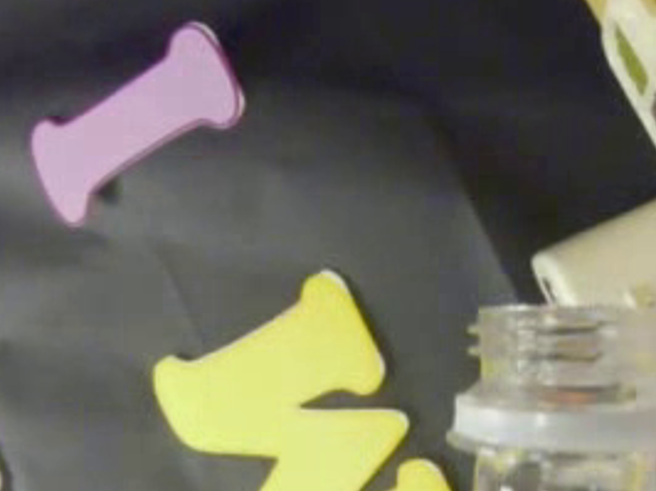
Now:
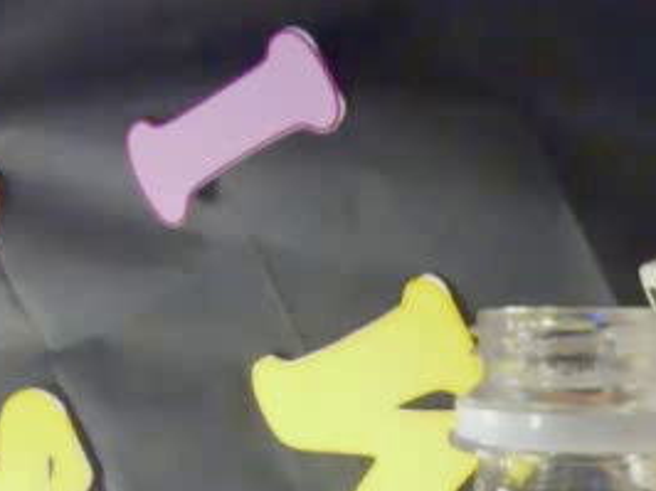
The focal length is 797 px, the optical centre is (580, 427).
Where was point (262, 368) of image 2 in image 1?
[164, 369]
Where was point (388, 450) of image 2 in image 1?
[289, 451]
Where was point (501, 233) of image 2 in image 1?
[400, 226]
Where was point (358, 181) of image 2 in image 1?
[258, 177]
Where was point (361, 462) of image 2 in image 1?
[263, 464]
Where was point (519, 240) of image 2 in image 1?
[417, 233]
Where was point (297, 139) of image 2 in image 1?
[196, 135]
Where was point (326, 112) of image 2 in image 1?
[226, 107]
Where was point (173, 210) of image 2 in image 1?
[75, 210]
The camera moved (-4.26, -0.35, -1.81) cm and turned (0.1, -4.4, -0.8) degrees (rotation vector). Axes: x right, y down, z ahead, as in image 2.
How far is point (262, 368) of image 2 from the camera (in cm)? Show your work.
In image 1: (164, 369)
Lens distortion: too large to triangulate
Depth ≈ 83.3 cm
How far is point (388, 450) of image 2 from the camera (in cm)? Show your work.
In image 1: (289, 451)
Lens distortion: too large to triangulate
Depth ≈ 84.7 cm
